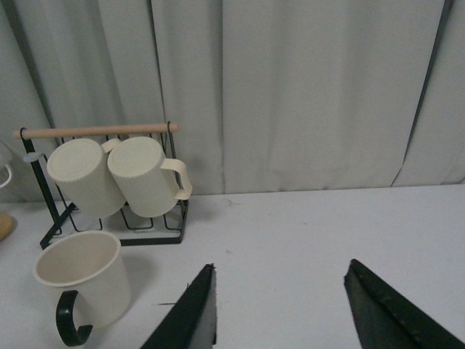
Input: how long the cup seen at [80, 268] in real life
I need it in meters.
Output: Roughly 0.117 meters at its longest.
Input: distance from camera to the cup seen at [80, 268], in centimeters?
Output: About 41.7 centimeters from the camera.
